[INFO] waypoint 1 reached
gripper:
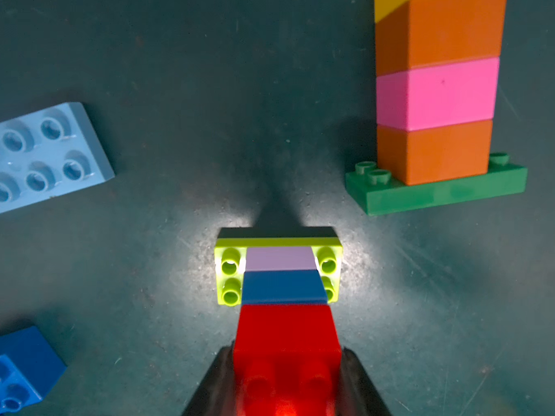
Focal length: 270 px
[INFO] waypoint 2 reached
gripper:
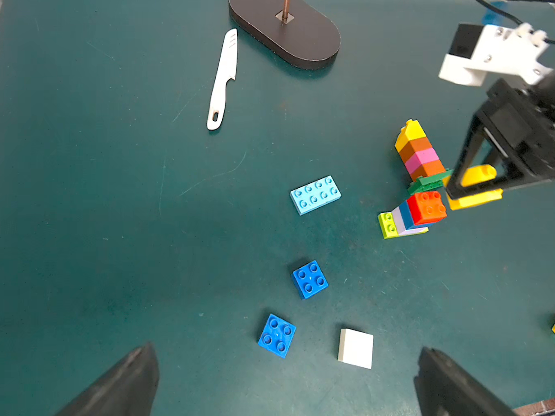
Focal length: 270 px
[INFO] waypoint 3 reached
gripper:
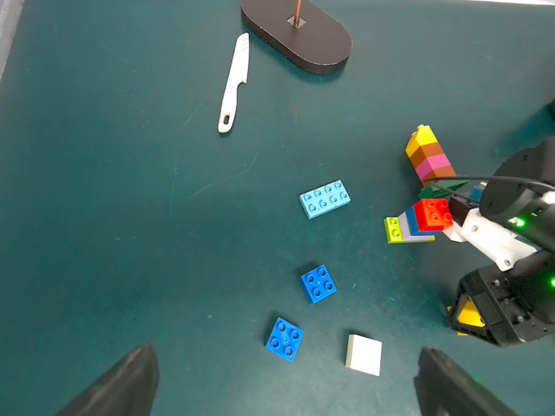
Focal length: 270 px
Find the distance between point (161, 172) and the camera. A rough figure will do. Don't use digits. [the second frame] Three hundred sixty-five millimetres
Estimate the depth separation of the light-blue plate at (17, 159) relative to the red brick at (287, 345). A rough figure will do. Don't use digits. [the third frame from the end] Forty-one millimetres
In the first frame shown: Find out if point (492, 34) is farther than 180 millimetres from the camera No
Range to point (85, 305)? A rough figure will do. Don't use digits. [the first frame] One hundred forty-six millimetres
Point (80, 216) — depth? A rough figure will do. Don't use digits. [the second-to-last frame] Three hundred thirty-five millimetres
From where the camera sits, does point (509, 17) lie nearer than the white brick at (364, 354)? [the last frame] No
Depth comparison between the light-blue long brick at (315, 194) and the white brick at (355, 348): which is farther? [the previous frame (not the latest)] The light-blue long brick
